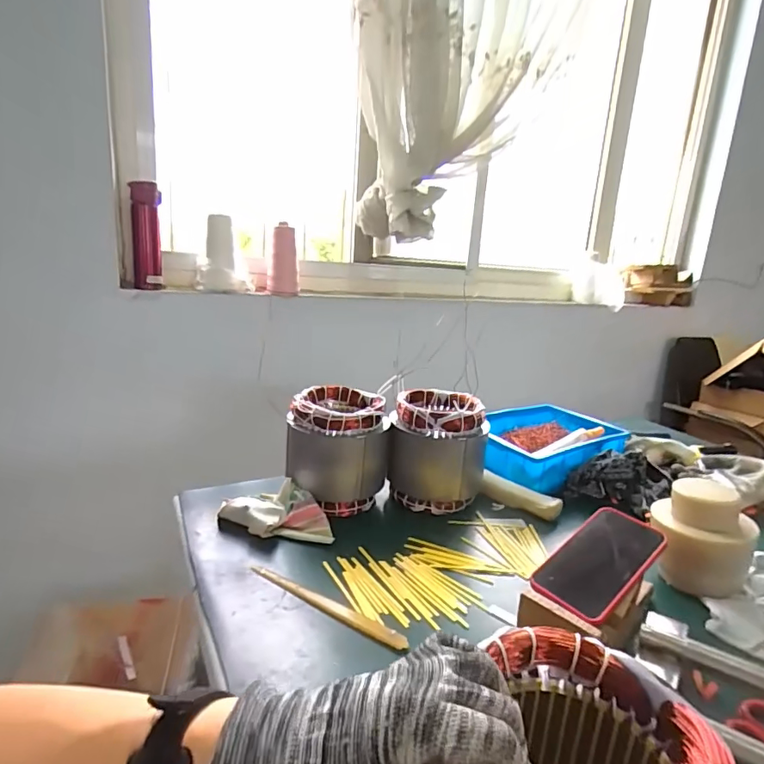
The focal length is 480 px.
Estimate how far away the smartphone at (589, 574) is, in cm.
54.4
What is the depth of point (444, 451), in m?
0.717
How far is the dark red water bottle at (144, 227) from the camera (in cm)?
101.3
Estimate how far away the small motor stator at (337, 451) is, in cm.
75.5
